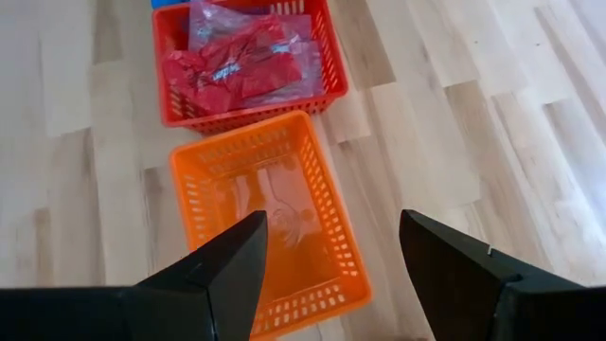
Operator: What vertical correction in the tool frame aligns the tool tip with the red crinkly candy packet at (244, 65)?
Robot: Up 0.048m.
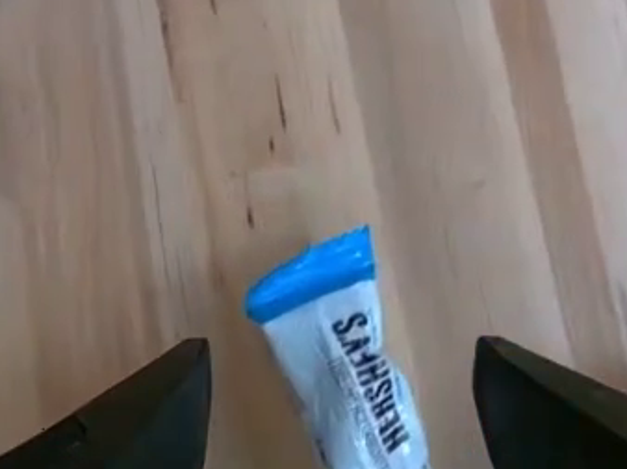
Operator: What vertical correction in the tool frame aligns the tool tip with the packet at (312, 303)?
Robot: Up 0.002m.
